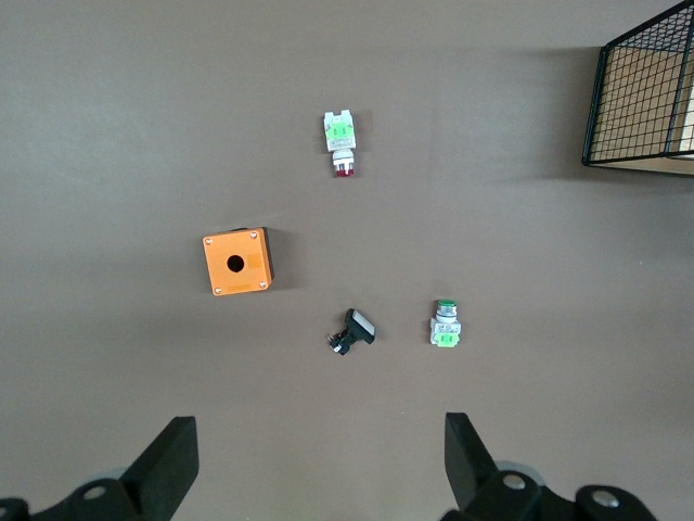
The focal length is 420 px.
In the depth comparison of the spot at [647, 356] and the spot at [622, 17], the closer one is the spot at [622, 17].
The 3D distance between the spot at [482, 105] and the spot at [647, 356] comes to 46.1 cm.
Of the spot at [204, 498] and the spot at [119, 105], the shallower in depth is the spot at [119, 105].
From the viewpoint of this photo, the spot at [138, 433] is 63.6 cm away.
